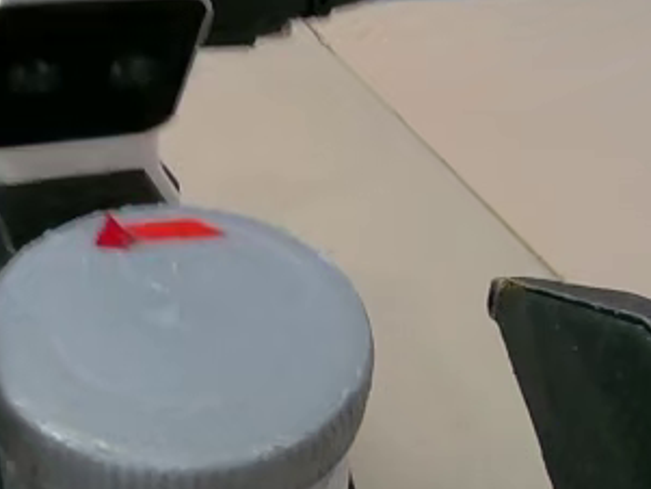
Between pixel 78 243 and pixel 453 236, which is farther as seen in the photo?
pixel 453 236

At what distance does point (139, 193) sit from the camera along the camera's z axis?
16.9 centimetres

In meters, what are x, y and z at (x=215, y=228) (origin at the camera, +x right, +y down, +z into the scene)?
(-0.015, -0.002, 0.114)

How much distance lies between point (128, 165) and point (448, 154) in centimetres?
37.1

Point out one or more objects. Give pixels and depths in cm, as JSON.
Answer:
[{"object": "lid", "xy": [169, 329], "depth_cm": 9.6}]

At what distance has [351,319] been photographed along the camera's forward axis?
102mm

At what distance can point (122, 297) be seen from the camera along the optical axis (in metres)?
0.100

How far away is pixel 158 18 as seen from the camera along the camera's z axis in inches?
5.48

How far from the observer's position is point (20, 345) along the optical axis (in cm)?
9.1

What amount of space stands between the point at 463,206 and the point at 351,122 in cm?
10.3

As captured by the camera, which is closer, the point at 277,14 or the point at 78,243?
the point at 78,243

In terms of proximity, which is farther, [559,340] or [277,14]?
[277,14]

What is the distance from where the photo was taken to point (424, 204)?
480 millimetres

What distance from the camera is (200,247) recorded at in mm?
109

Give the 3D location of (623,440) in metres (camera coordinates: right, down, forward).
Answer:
(0.027, 0.018, 0.084)

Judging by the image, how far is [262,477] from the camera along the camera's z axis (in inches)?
3.36
